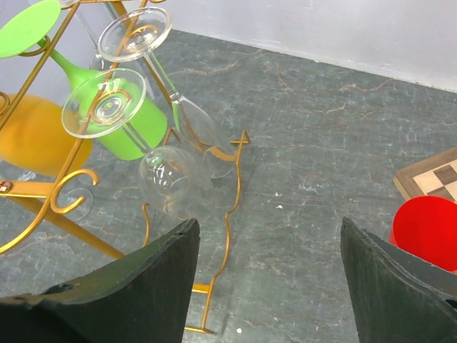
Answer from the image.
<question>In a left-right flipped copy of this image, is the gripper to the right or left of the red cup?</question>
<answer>Right</answer>
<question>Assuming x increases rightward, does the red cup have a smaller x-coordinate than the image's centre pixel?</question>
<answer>No</answer>
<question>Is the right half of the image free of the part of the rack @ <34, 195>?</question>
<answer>Yes</answer>
